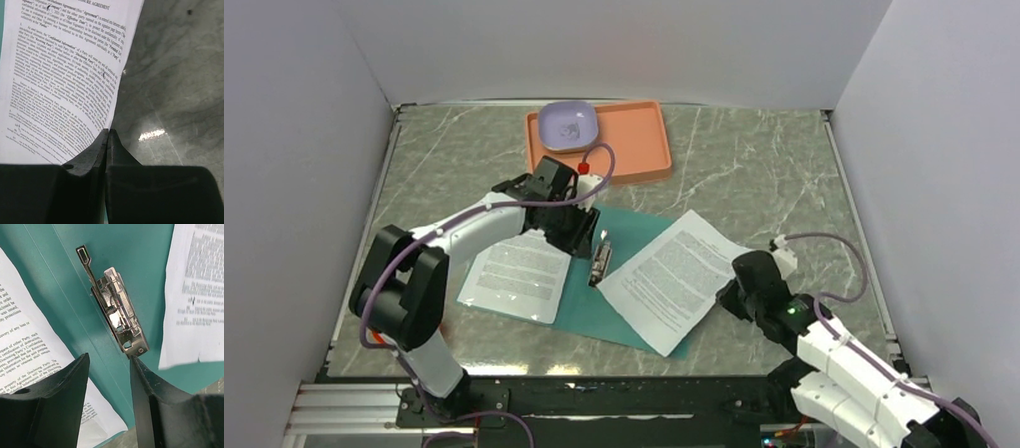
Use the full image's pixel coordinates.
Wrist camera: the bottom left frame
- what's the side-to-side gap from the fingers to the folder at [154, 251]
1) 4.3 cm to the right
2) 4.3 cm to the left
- 1)
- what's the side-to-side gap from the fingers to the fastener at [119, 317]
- 0.8 cm to the right
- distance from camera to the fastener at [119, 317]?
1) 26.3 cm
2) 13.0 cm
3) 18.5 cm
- 3)
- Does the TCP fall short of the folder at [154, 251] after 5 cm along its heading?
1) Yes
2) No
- 1)
